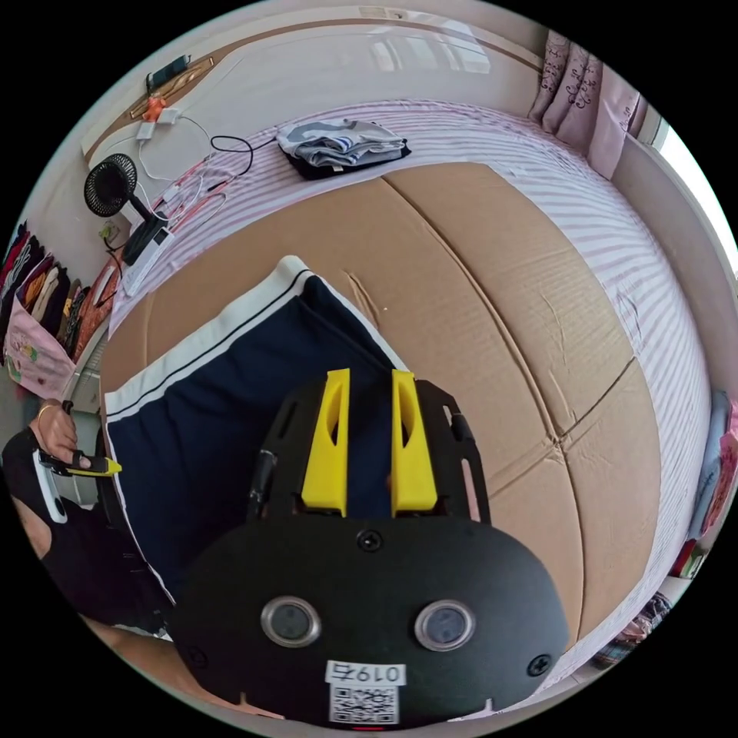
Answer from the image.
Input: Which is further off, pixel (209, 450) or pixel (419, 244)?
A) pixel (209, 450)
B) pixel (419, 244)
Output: B
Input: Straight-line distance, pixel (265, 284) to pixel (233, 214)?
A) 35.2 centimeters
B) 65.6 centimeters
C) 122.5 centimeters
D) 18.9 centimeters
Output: A
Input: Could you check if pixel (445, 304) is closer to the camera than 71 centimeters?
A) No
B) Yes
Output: B
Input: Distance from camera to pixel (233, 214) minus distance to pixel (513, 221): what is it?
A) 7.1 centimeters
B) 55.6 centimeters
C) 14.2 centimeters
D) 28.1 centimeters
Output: A
